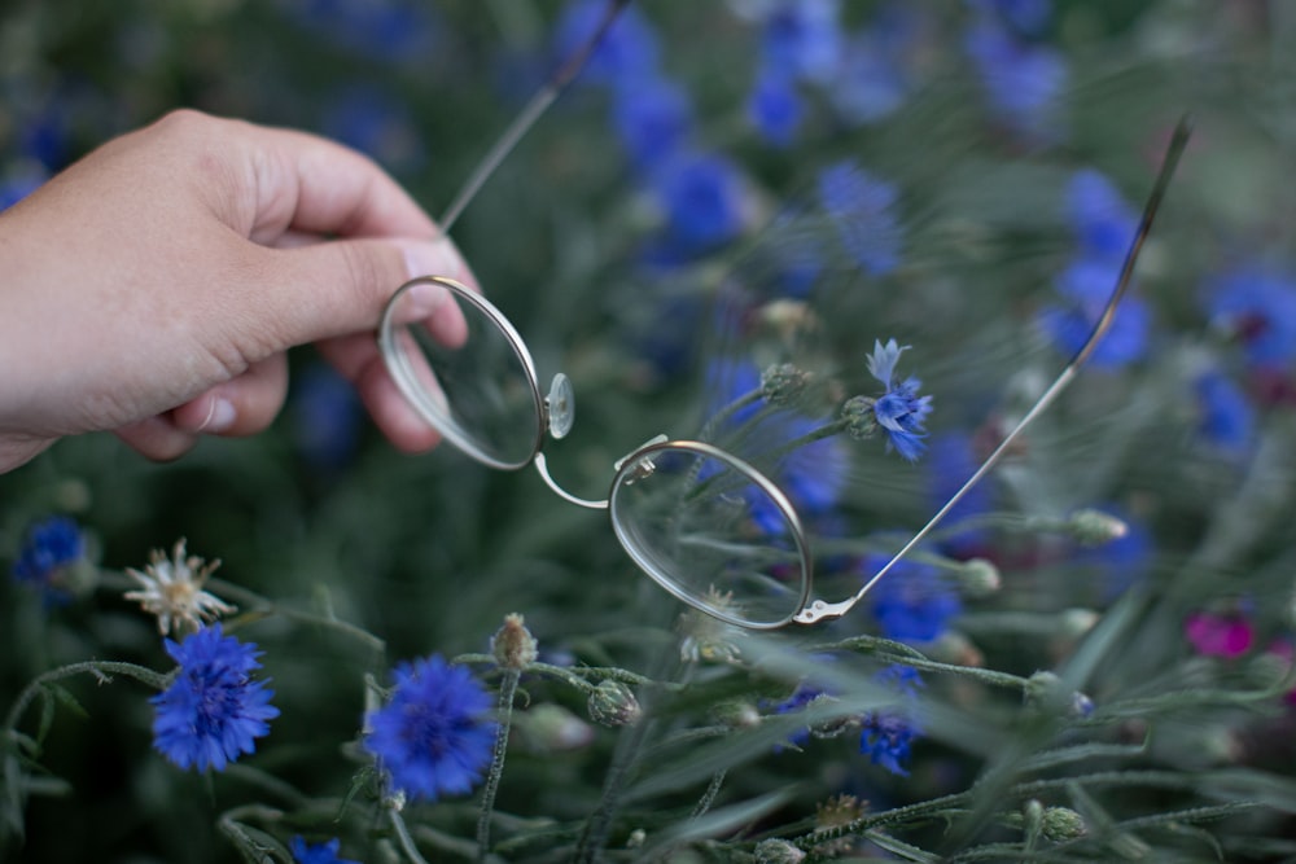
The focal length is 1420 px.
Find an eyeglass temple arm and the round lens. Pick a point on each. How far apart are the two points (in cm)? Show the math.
Eyeglass temple arm: pixel (1053, 389), depth ≈ 33.3 cm
Round lens: pixel (713, 533), depth ≈ 32.5 cm
Gap in the image plane ≈ 8.7 cm
Depth gap = 33.3 − 32.5 = 0.8 cm
Distance = √(gap in the image plane² + depth gap²) = √(8.7² + 0.8²) = 8.7 cm
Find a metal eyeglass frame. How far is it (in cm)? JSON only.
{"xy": [561, 424], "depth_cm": 34.3}
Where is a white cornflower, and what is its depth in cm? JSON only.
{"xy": [176, 590], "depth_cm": 31.5}
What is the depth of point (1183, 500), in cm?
44.5
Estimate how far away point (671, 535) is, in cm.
32.7
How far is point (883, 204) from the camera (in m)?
0.437
